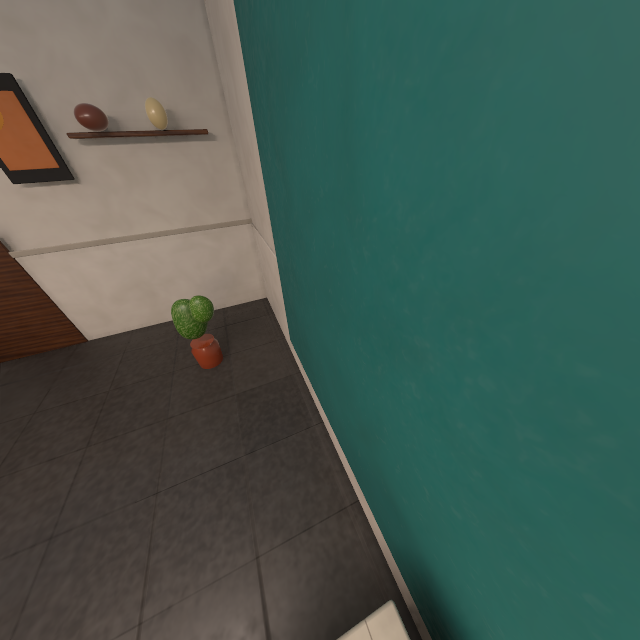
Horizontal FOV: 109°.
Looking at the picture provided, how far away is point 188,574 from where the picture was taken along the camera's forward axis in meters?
1.282

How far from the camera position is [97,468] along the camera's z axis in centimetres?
174.4

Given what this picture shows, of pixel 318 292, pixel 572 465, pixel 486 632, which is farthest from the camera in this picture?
pixel 318 292

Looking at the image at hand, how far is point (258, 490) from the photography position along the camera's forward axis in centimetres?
158.5

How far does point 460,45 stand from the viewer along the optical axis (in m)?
0.277

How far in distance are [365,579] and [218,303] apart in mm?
3250

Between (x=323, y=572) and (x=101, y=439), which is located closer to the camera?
(x=323, y=572)

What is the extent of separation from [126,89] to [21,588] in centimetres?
366.2

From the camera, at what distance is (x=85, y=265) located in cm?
254.5

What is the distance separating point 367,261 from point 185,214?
9.650 feet

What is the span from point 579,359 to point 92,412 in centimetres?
318.7

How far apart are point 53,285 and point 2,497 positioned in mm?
2020

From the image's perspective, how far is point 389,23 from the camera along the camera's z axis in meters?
0.356

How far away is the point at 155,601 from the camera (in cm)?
121.0

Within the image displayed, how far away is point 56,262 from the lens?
243.7cm

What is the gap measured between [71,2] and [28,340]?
10.673 ft

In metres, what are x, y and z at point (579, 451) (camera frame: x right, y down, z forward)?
(0.316, 0.160, 0.276)

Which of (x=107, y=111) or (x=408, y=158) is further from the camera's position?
(x=107, y=111)

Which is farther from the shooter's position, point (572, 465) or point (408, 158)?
point (408, 158)

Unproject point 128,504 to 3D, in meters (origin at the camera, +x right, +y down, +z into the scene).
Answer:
(-1.315, 1.267, 1.554)

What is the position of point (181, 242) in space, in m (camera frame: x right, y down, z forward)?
(-1.704, -0.953, 2.783)

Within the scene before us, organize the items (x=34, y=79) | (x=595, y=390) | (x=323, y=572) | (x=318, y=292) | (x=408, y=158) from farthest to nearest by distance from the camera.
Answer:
(x=34, y=79), (x=323, y=572), (x=318, y=292), (x=408, y=158), (x=595, y=390)

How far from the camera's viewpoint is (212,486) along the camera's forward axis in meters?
1.616
